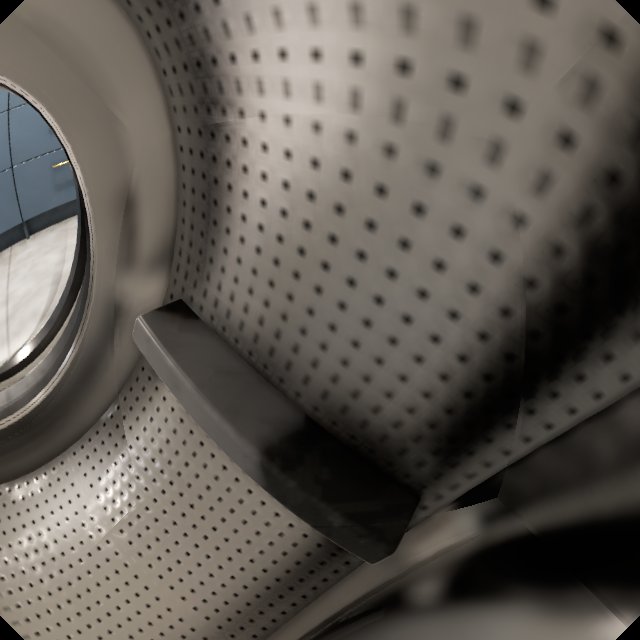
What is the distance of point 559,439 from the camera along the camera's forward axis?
0.276ft

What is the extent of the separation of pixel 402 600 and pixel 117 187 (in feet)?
1.102

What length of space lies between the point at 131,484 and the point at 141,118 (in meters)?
0.344

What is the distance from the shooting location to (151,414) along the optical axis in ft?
0.761

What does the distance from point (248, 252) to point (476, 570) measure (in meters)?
0.220

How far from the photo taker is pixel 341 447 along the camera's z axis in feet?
0.549

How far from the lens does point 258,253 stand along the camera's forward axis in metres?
0.158

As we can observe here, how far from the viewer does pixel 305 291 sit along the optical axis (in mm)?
149

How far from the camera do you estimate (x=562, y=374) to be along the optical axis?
75 mm

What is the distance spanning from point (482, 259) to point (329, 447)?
0.147 meters

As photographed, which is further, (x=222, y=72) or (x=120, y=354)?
(x=120, y=354)

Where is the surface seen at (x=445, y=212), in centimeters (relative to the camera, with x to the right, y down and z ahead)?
(4.3, -3.7, 7.8)

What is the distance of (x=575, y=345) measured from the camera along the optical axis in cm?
6.6

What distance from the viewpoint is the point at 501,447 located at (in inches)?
4.39

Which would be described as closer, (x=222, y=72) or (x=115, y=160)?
(x=222, y=72)

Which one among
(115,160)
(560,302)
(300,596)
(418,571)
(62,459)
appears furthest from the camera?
(62,459)

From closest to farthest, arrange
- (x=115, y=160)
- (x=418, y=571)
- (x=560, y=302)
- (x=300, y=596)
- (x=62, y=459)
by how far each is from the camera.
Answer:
(x=560, y=302)
(x=418, y=571)
(x=115, y=160)
(x=300, y=596)
(x=62, y=459)

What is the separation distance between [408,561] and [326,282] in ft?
0.669

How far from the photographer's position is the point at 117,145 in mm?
123

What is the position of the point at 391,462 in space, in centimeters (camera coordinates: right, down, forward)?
(4.8, 9.6, 15.5)

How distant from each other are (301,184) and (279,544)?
0.279m

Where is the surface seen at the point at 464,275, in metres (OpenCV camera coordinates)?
(0.054, -0.017, 0.088)

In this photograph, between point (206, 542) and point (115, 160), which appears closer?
point (115, 160)
